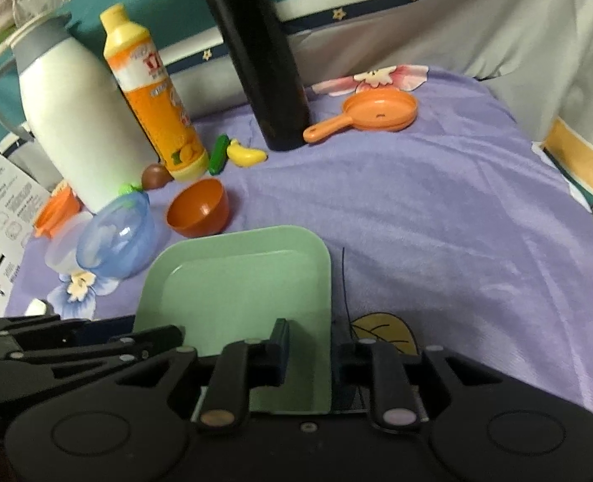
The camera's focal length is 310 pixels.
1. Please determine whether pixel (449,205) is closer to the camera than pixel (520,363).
no
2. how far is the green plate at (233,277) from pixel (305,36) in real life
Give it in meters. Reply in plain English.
Measured in 3D, the distance from pixel (305,36) to the green plate at (233,277) is 0.302 meters.
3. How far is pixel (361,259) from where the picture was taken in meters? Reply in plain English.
The camera is separated from pixel (361,259) by 0.230 meters.
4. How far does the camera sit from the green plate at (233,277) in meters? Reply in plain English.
The green plate at (233,277) has a depth from the camera of 0.188 meters.
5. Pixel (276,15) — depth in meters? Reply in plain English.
Pixel (276,15) sits 0.252 meters from the camera.
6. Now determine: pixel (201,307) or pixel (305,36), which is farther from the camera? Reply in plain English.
Of pixel (201,307) and pixel (305,36), the camera is farther from pixel (305,36).
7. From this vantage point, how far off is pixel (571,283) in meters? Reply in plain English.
The range from the camera to pixel (571,283) is 0.163 meters.
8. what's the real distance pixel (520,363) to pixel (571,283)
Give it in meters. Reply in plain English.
The direct distance between pixel (520,363) and pixel (571,283) works out to 0.083 meters.
